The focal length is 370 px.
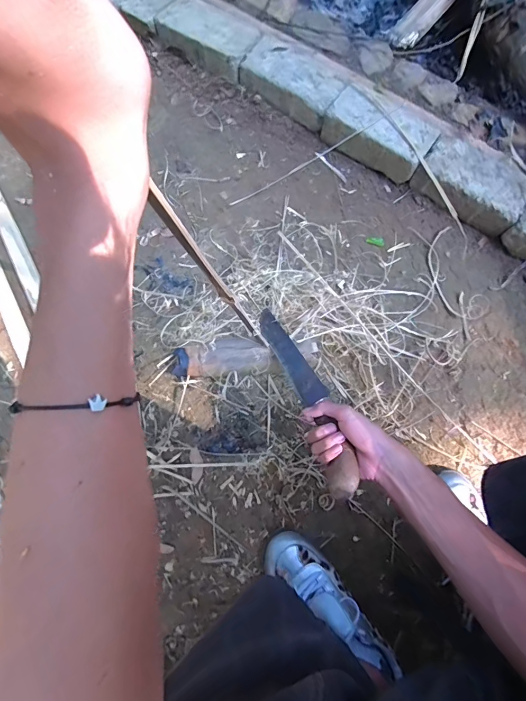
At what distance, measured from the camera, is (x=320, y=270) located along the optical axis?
71.5 cm

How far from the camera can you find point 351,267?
0.726 metres

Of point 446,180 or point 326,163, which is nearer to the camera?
point 446,180

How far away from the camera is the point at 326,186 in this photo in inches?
30.50

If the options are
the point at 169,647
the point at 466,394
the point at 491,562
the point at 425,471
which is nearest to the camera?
the point at 491,562

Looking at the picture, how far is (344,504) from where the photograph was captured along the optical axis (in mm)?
607

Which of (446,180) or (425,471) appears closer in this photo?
(425,471)

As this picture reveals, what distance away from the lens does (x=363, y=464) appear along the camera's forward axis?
454mm

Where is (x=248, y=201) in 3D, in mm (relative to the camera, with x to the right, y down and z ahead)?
(-29, -305, 761)

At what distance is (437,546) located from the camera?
1.270 feet

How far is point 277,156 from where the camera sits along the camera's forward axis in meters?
0.794

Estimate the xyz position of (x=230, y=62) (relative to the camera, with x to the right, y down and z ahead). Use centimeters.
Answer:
(-6.6, -58.6, 75.9)

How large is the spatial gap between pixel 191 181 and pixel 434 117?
51.0 centimetres

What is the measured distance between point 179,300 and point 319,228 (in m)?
0.312

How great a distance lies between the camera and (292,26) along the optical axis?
0.807m

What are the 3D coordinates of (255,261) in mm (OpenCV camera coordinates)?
(-15, -169, 706)

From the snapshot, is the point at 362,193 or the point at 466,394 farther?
the point at 362,193

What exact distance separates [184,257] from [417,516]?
1.887 feet

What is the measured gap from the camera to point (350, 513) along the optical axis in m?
0.603

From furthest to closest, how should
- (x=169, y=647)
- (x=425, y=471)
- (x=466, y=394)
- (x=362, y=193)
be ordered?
1. (x=362, y=193)
2. (x=466, y=394)
3. (x=169, y=647)
4. (x=425, y=471)

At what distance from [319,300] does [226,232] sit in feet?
0.790

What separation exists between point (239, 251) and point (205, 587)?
0.571m

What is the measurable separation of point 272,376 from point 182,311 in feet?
0.665
